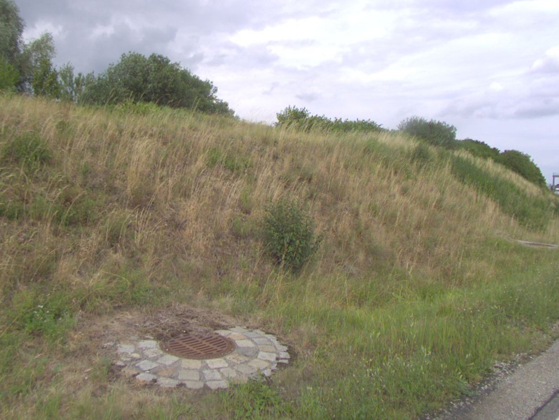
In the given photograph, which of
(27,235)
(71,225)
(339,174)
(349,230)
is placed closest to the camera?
(27,235)

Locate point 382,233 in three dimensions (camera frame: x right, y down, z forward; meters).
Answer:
(2.39, 0.53, 11.75)

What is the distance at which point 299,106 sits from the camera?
43.7 meters

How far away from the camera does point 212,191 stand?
9149 millimetres

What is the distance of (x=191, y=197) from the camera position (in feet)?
27.1

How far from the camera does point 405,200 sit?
1494 cm

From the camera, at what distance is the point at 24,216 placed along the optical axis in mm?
6062

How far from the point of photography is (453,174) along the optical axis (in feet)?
70.6

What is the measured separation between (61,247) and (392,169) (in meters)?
13.8

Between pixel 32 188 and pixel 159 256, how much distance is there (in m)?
2.14

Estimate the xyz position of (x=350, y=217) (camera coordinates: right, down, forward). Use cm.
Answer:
(158, 15, 1118)

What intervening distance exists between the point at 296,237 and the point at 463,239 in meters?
7.94

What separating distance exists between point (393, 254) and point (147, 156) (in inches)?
227

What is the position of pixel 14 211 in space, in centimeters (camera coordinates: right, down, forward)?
(-352, 3, 597)

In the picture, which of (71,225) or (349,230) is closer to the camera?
(71,225)

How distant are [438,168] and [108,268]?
18939 millimetres

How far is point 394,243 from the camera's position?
11.6 metres

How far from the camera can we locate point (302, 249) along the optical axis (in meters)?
8.00

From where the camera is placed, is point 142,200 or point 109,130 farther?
point 109,130

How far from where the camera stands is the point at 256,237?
866 centimetres

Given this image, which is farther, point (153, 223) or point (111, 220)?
point (153, 223)

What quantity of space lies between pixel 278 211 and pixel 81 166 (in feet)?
11.7

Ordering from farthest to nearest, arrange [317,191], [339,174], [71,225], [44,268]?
[339,174] > [317,191] > [71,225] > [44,268]
